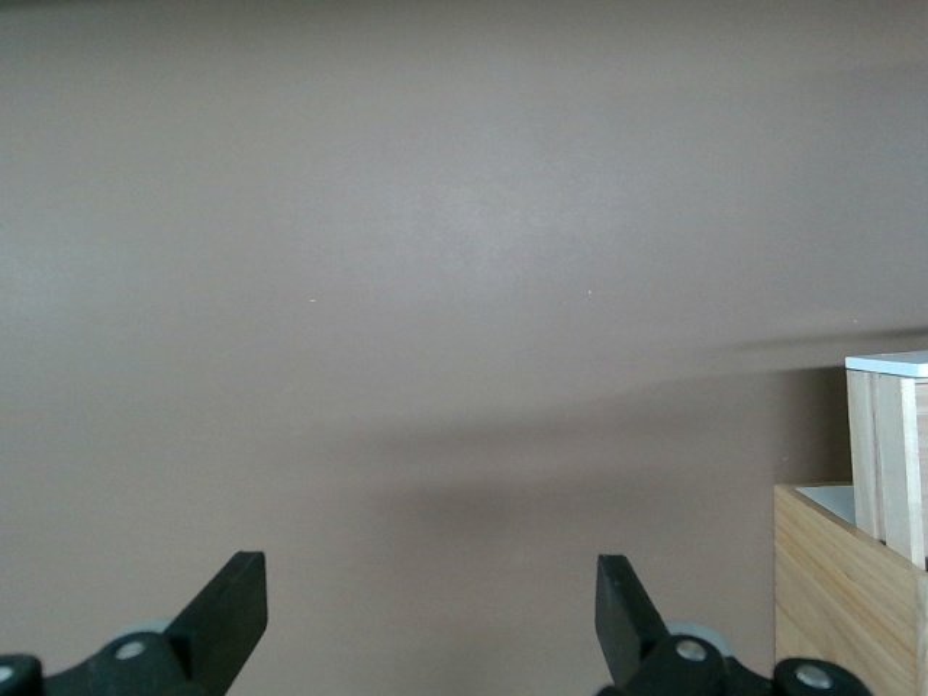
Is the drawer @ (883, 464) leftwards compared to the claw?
nope

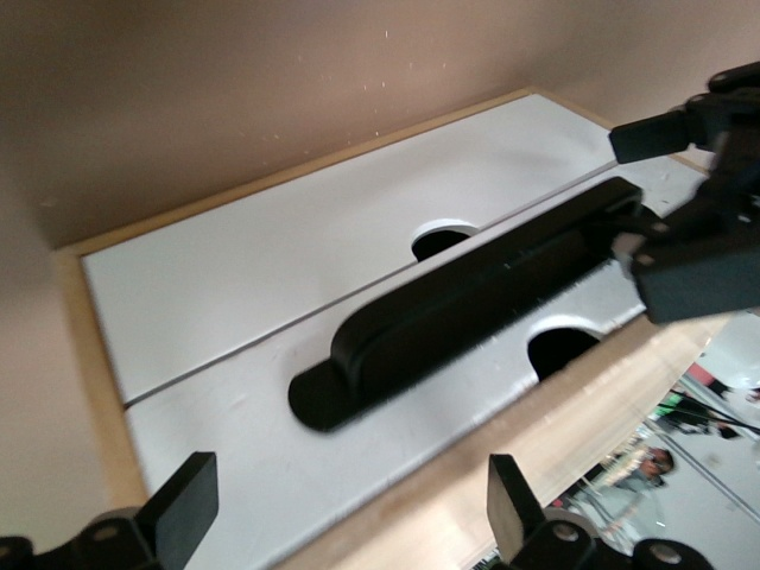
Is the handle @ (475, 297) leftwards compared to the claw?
nope

